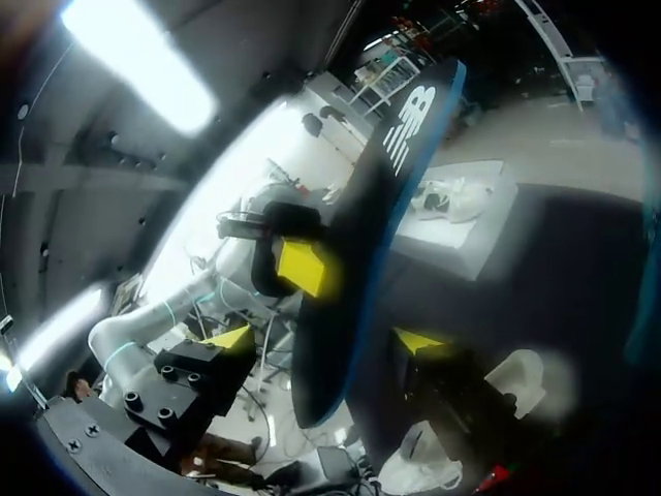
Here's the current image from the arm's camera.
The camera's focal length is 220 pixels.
Q1. Is pixel (231, 308) or pixel (481, 155) the nearer one?
A1. pixel (231, 308)

Q2. Judge whether pixel (208, 160) lies more than 700 centimetres away from the camera. Reply YES or NO.
A2. NO

Q3. From the camera, how far is pixel (329, 407) (centimeters)?
A3. 9 centimetres

Q4. Camera-wise, pixel (481, 147) or pixel (403, 98), which is closer?
A4. pixel (403, 98)

Q5. What's the distance to pixel (228, 187) from the camera position (centimeters)?
A5. 404 centimetres

